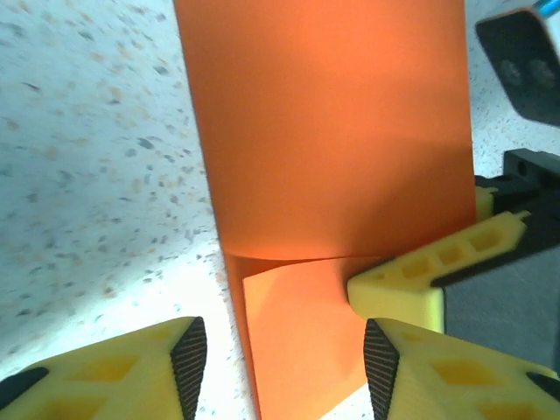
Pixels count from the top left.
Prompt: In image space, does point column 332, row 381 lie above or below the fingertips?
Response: below

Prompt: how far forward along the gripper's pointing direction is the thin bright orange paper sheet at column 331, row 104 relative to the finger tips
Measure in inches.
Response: 2.3

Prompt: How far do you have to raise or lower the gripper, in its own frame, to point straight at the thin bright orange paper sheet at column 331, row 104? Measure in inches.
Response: 2.0 up

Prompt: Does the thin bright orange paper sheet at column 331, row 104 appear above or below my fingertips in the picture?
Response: above

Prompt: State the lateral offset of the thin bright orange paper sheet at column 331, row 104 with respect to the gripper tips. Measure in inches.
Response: 0.6 right

